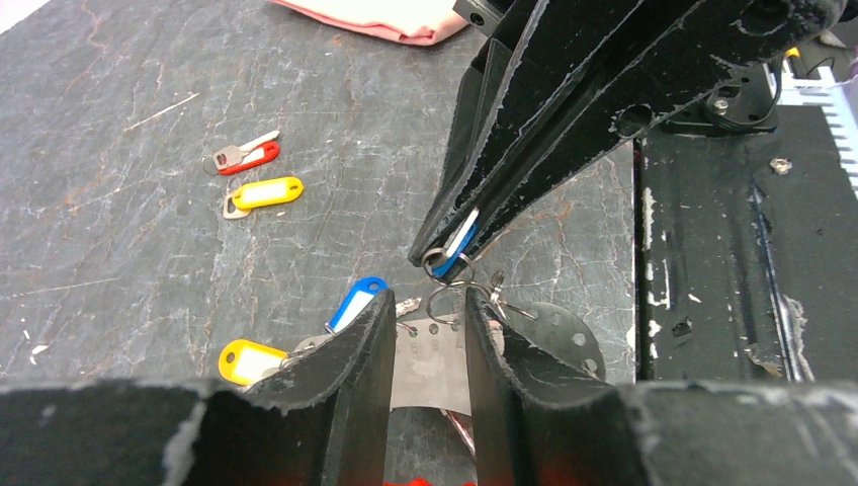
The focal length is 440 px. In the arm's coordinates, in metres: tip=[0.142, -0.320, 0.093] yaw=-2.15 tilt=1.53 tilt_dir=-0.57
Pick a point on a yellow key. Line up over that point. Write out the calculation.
Yellow key: at (275, 191)
Spot straight below the gripper: (446, 353)
Gap right in the image ≈ -0.118 m
Gap up in the image ≈ 0.134 m
Image right, in the arm's axes = (cos(yaw), sin(yaw)) = (cos(-2.15), sin(-2.15)) = (-0.547, -0.837)
Image up, in the arm's axes = (-sin(yaw), cos(yaw)) = (0.837, -0.547)
Move = gap right × image right + gap up × image up = -0.118 × (-0.547, -0.837) + 0.134 × (0.837, -0.547) = (0.177, 0.025) m
New position = tip + move = (0.142, -0.320) + (0.177, 0.025) = (0.319, -0.295) m
Length of the move = √(0.177² + 0.025²) = 0.179 m
Already lined up (within 0.02 m)? 0.179 ≥ 0.02, so no
